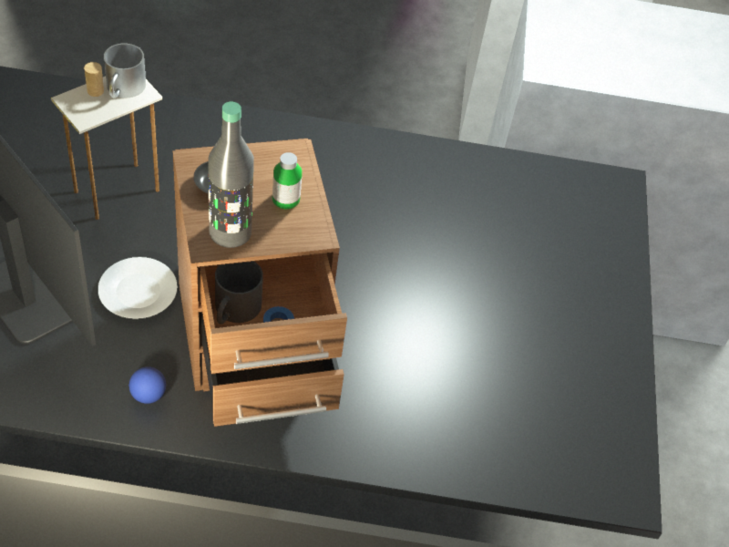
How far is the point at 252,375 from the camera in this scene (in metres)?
2.13

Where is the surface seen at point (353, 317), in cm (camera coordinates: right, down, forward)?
(-2.5, 9.6, 242.8)

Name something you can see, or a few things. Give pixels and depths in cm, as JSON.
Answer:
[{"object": "mug", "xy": [238, 282], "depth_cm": 208.2}, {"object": "bottle", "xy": [287, 181], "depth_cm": 199.7}]

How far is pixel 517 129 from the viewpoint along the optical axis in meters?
2.89

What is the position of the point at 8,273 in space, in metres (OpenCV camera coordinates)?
(-0.765, 0.001, 2.397)

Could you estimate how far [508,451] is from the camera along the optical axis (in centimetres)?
225.7

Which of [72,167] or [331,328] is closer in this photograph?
[331,328]

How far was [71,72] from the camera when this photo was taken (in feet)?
12.96

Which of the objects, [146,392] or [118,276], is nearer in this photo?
[146,392]

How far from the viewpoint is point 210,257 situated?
196.5 cm

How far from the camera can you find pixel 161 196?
8.501ft

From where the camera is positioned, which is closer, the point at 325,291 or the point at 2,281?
the point at 325,291

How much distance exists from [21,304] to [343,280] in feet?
2.27

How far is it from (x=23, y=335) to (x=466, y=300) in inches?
37.51

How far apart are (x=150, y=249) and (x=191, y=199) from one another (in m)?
0.48

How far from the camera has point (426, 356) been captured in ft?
7.82

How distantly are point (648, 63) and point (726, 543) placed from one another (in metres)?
1.32

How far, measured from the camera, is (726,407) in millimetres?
3332
